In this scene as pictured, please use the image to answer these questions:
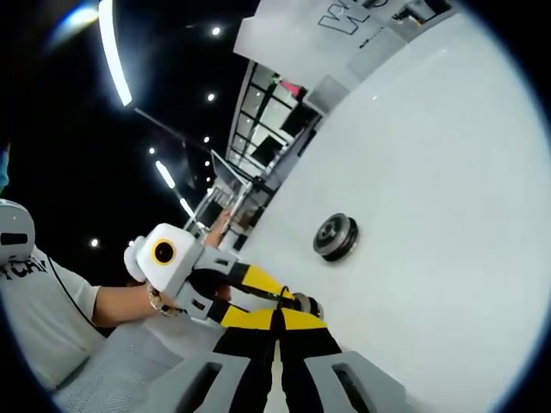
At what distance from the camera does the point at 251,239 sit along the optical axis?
58.0 cm

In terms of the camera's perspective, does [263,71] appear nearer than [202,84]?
No

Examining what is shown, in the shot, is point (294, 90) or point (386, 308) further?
point (294, 90)

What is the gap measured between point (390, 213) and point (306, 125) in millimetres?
2631

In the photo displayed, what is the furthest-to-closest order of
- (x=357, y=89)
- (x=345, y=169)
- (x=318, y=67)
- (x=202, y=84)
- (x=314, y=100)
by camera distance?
(x=202, y=84), (x=318, y=67), (x=314, y=100), (x=357, y=89), (x=345, y=169)

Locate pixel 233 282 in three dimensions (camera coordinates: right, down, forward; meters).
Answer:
(-0.040, 0.057, 0.157)

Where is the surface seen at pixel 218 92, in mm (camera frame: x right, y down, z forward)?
(-1159, -2502, 2770)

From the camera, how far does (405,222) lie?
10.4cm

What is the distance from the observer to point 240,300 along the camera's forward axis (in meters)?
0.307

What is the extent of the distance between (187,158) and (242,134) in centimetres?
449.4

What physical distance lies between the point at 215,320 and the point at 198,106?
3829mm

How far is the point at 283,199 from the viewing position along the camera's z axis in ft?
1.762

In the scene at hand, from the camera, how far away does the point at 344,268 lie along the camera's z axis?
136mm

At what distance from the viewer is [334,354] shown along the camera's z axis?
0.178 ft

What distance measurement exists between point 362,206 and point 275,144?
303.7 cm

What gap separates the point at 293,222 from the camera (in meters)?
0.324

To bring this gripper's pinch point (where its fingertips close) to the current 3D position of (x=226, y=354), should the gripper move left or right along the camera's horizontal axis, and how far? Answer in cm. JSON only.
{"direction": "left", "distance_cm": 2.3}

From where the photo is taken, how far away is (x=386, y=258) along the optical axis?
0.340 feet

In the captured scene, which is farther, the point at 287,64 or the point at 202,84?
the point at 202,84

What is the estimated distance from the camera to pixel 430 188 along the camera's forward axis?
0.094 meters

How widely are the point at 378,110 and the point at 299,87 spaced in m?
2.317

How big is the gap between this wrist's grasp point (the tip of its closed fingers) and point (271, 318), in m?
0.043

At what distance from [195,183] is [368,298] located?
109.8 centimetres

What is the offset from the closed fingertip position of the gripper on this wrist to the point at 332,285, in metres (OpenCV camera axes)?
(0.041, -0.009, 0.011)

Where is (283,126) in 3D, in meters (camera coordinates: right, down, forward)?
(0.131, -2.051, 3.571)

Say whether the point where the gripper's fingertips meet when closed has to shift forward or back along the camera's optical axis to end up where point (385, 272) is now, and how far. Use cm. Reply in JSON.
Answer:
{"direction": "back", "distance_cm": 2.8}

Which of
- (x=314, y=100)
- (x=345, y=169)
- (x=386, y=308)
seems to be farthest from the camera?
(x=314, y=100)
